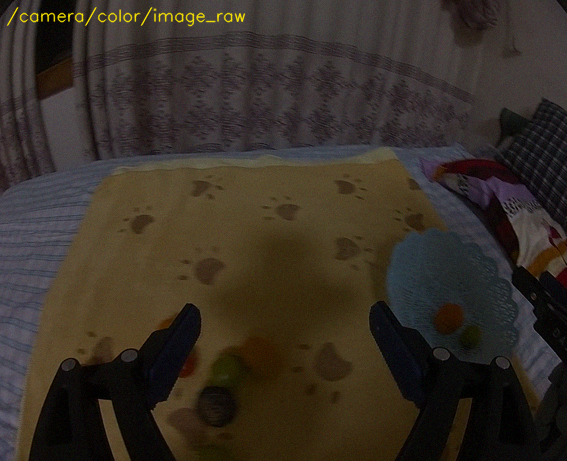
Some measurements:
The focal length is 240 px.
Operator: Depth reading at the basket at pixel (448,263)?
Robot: 0.286 m.
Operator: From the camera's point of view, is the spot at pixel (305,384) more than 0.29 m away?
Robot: Nope.
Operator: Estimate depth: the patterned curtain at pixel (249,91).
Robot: 0.658 m.
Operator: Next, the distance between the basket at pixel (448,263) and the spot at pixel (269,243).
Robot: 0.264 m.
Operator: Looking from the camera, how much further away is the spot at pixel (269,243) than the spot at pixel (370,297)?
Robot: 0.060 m.
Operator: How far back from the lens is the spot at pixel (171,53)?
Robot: 0.494 m.
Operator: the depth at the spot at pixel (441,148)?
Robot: 0.643 m.
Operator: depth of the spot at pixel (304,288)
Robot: 0.283 m.
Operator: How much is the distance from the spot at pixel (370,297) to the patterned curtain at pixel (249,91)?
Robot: 0.680 m.
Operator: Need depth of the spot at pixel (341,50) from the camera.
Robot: 0.594 m.
